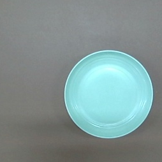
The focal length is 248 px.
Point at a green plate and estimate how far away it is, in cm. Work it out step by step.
Location: (108, 94)
Edge pixels: (77, 125), (140, 62)
Apparent size = sqrt((140 - 77)^2 + (125 - 62)^2) = 89 px
Physical size: about 19.9 cm
Depth = focal length * physical size / apparent size = 248 * 19.9 / 89 = 55.5 cm
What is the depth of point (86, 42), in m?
0.567
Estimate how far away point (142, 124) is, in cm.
58.4
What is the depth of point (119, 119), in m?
0.575
